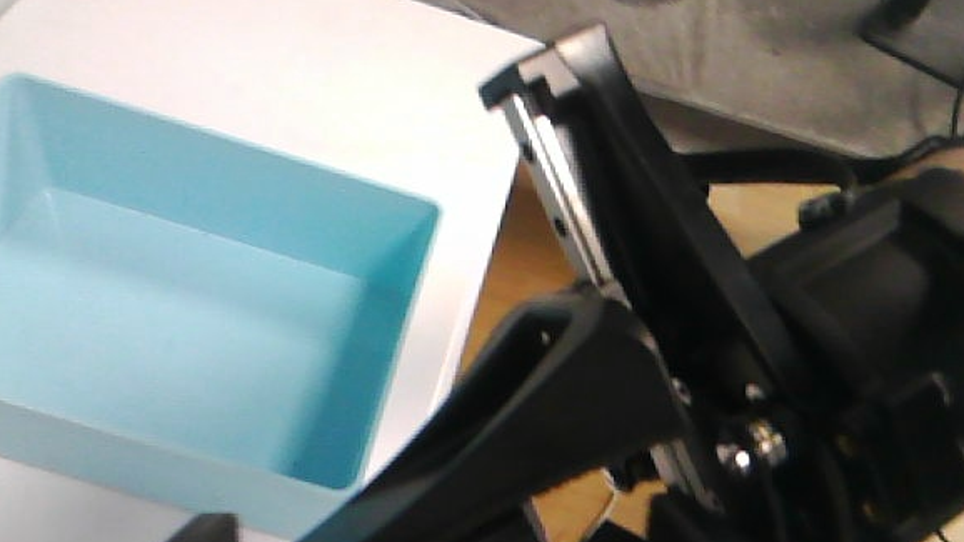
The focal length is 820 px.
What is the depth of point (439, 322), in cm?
64.5
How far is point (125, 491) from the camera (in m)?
0.520
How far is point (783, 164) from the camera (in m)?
0.215
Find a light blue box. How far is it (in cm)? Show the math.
Position in the image: (170, 304)
Edges: (99, 482), (201, 131)
Apparent span = √((201 − 99)² + (482 − 131)²) = 366 px
Real span ≈ 25.1 cm
Distance = focal length × real span / apparent span = 820 × 25.1 / 366 = 56.2 cm
